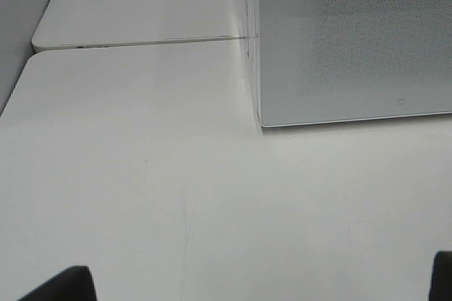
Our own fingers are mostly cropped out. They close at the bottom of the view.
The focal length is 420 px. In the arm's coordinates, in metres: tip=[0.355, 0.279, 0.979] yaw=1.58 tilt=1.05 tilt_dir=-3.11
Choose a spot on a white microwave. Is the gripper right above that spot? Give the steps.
White microwave: pixel (329, 60)
Going straight down, the gripper lands: below the image
Gap right in the image ≈ 0.068 m
Gap up in the image ≈ 0.352 m
Image right, in the arm's axes = (cos(yaw), sin(yaw)) = (cos(1.58), sin(1.58)) = (-0.009, 1.000)
Image up, in the arm's axes = (-sin(yaw), cos(yaw)) = (-1.000, -0.009)
Move = gap right × image right + gap up × image up = 0.068 × (-0.009, 1.000) + 0.352 × (-1.000, -0.009) = (-0.353, 0.065) m
Goal = tip + move = (0.355, 0.279) + (-0.353, 0.065) = (0.002, 0.344) m
Length of the move = √((-0.353)² + 0.065²) = 0.359 m
Lined up (within 0.02 m)? 0.359 ≥ 0.02, so no
